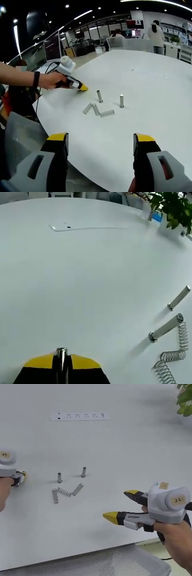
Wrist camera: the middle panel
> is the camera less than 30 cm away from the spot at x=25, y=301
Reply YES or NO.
YES
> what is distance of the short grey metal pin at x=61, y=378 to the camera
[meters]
0.094 m
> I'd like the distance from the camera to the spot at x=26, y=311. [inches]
5.4 in
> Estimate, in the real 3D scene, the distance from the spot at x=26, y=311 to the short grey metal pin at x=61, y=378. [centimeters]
9.2 cm
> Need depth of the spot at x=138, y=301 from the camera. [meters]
0.204 m
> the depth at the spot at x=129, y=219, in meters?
0.598 m
